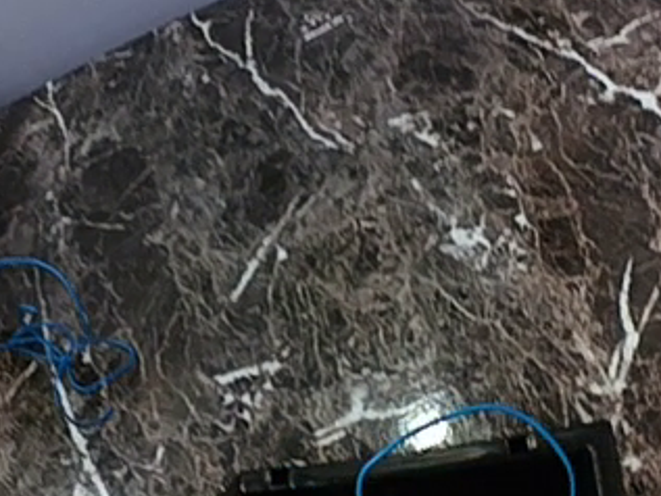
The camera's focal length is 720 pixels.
Depth of point (x=163, y=157) from the viewer in millimeters?
~533 millimeters
What is the distance between the camera and point (x=270, y=211) in millimeters?
~464 millimeters
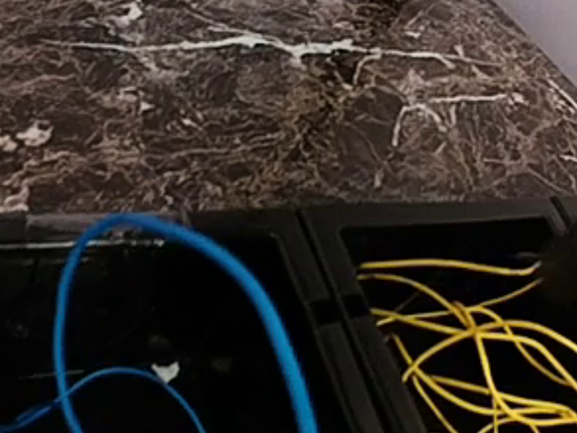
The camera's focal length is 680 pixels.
Depth of point (x=79, y=24) from the viewer in millimeters?
~321 millimeters
What is the distance between the camera and point (x=422, y=42) in millimeters?
~460 millimeters
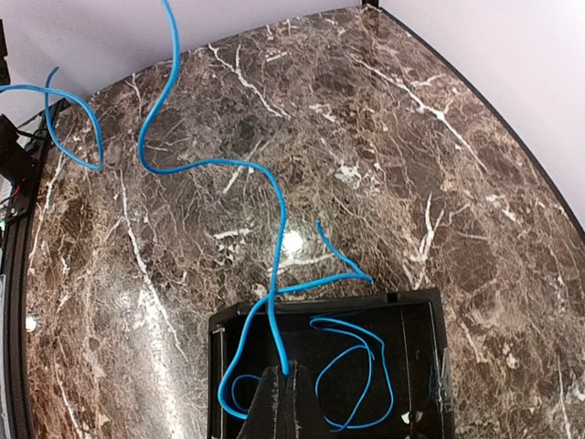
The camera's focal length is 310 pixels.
Depth of point (x=542, y=80) from the viewer in millimeters?
~272 millimeters
What is the distance between the camera and point (x=184, y=231) in millimeters?
~335 millimeters
